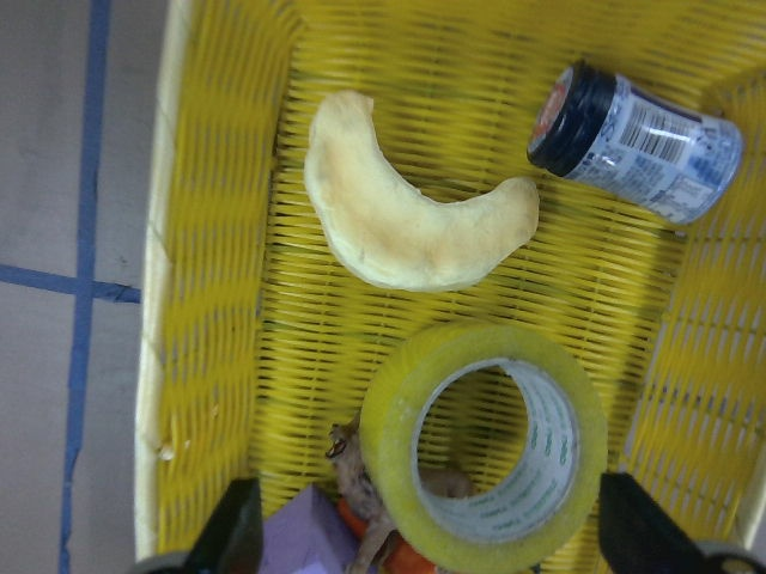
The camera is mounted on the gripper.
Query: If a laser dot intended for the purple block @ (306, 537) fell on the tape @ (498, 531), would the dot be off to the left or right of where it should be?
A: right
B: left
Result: A
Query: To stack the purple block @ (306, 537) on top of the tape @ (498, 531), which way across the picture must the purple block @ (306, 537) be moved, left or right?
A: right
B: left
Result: A
